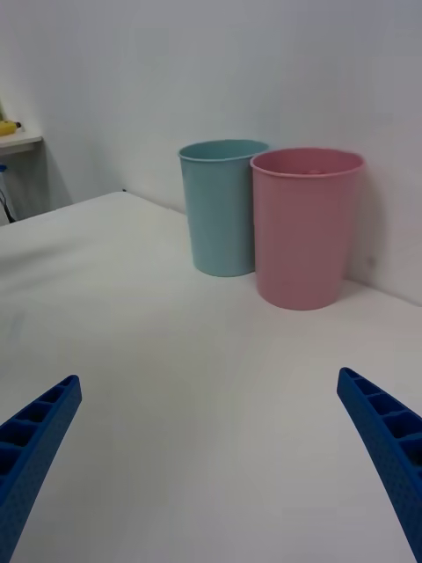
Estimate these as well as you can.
Input: Does the pink bin near (303, 220) measure wider than 6 centimetres across? (Y/N)
Output: Y.
Input: How far is the pink bin near (303, 220) from me, looking through this camera?
Output: 47.9 centimetres.
Input: Guess the length of the pink bin near (303, 220).
Output: 26.5 centimetres.
